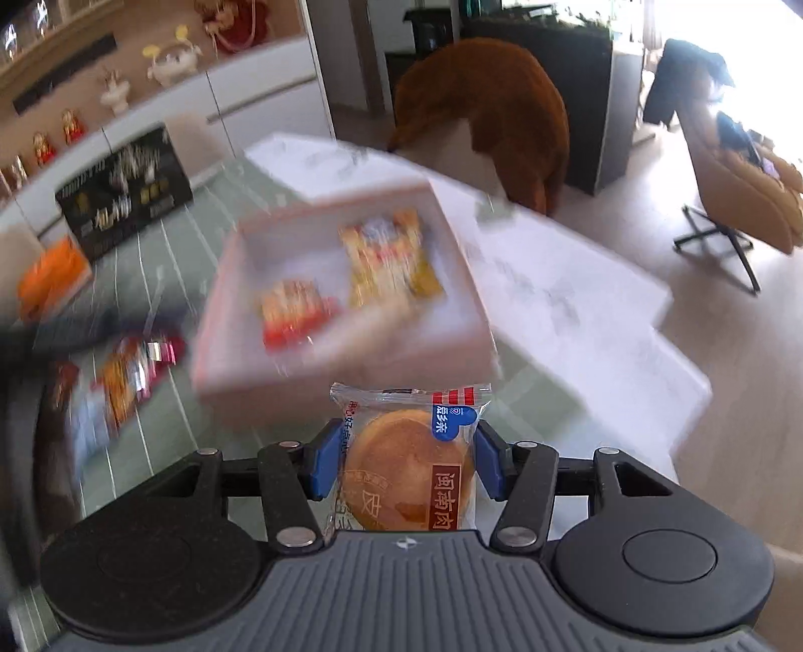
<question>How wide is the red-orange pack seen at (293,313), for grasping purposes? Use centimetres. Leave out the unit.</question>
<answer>6.4</answer>
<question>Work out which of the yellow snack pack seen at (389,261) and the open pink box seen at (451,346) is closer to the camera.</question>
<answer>open pink box</answer>
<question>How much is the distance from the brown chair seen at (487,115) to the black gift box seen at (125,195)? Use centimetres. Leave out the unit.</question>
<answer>78.3</answer>
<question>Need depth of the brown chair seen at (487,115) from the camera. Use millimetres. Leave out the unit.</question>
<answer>763</answer>
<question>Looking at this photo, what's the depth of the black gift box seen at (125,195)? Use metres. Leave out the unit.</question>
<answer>0.461</answer>
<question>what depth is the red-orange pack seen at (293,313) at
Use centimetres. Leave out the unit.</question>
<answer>30.9</answer>
